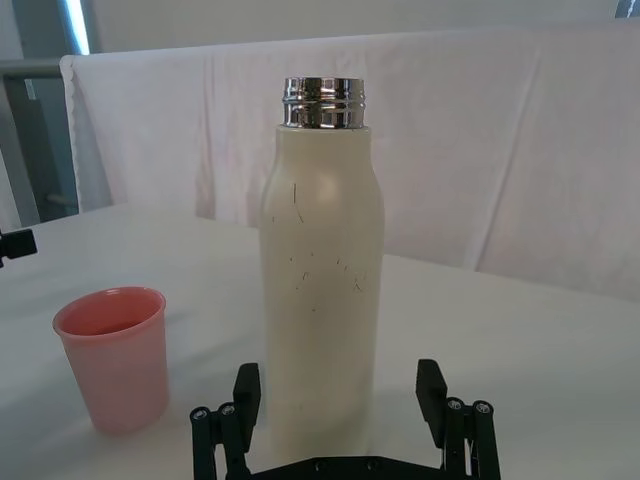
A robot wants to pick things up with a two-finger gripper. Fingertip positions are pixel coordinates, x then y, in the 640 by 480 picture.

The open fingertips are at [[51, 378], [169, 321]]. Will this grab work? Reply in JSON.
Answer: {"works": true}

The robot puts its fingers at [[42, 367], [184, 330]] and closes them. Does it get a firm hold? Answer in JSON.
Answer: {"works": true}

